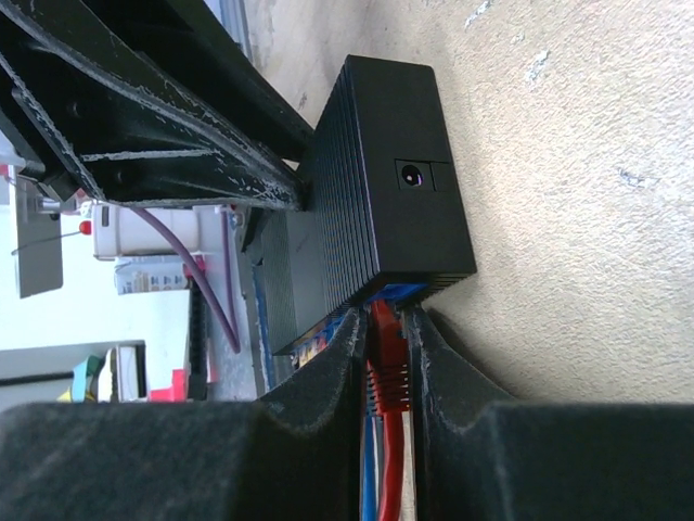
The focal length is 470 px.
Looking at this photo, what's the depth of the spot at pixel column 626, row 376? 8.2 cm
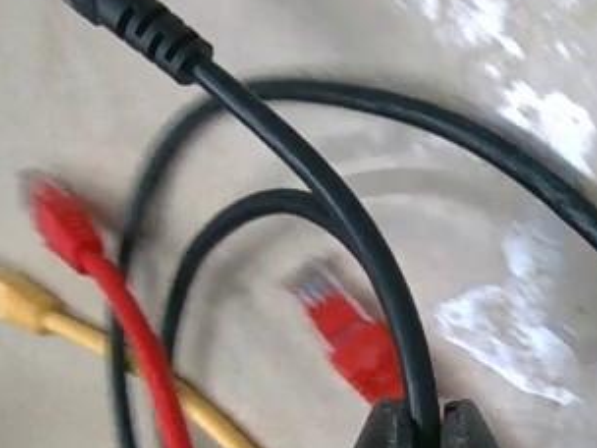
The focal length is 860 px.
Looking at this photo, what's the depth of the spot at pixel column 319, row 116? 18.7 cm
